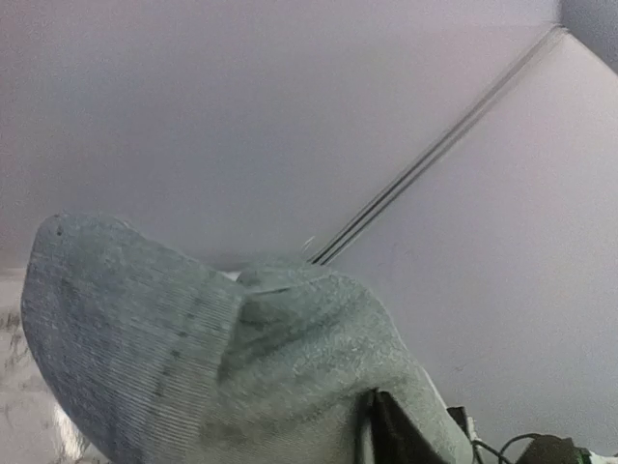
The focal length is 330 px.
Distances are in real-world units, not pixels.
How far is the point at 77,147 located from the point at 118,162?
0.06 m

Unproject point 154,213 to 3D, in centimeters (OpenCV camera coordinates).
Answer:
(-24.3, -3.8, 44.9)

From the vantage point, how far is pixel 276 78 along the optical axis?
15.03 inches

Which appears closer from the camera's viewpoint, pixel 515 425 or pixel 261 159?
pixel 261 159

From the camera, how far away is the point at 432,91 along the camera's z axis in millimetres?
567

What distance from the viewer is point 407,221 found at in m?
0.79

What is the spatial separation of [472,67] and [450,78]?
0.226 ft

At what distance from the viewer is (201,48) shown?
0.29 m

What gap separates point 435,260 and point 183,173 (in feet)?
1.92

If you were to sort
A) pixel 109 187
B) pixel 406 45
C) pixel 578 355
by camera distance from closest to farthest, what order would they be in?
pixel 109 187 < pixel 406 45 < pixel 578 355

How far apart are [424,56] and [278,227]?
0.44m

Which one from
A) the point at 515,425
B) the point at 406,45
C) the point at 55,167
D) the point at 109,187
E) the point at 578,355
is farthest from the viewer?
the point at 515,425

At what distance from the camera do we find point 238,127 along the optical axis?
41.4 cm

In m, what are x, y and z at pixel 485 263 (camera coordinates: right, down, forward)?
(0.386, 0.056, 0.671)

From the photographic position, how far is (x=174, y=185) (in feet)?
1.41

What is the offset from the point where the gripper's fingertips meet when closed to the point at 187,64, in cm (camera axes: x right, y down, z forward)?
(-13.9, -24.2, 20.9)

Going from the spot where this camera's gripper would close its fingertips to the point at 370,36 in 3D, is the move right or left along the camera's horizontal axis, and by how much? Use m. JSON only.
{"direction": "right", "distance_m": 0.076}

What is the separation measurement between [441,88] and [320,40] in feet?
1.08

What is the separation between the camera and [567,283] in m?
0.56

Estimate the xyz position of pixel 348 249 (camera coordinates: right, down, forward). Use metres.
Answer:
(0.090, 0.031, 0.887)

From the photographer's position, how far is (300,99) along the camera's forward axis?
0.43 meters

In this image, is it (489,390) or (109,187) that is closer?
(109,187)

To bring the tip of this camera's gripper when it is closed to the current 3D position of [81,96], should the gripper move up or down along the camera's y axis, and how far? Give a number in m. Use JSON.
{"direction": "up", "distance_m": 0.200}

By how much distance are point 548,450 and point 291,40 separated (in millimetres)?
568

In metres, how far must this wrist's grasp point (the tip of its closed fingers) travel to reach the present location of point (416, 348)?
0.74

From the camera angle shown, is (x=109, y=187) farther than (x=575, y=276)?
No

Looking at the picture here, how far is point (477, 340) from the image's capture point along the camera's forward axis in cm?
66.5
